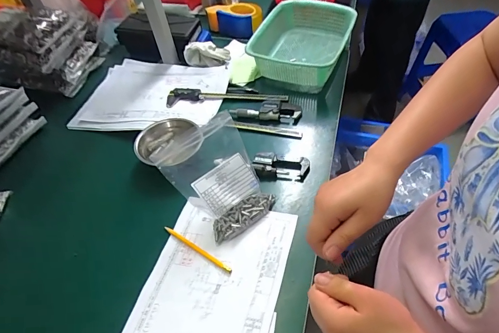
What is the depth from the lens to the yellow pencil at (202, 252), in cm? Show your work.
Edges: (164, 228), (231, 272)
True size across the line of sight ~ 13.5 cm
Size in pixels = sqrt((231 - 164)**2 + (272 - 228)**2) = 80 px
Focal length ~ 330 px
Depth = focal length * true size / size in pixels = 330 * 13.5 / 80 = 55.7 cm
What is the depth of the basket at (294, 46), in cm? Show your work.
Edges: (334, 3), (287, 88)
True size across the line of sight ~ 24.4 cm
Size in pixels = sqrt((334 - 287)**2 + (88 - 3)**2) = 97 px
Depth = focal length * true size / size in pixels = 330 * 24.4 / 97 = 83.0 cm
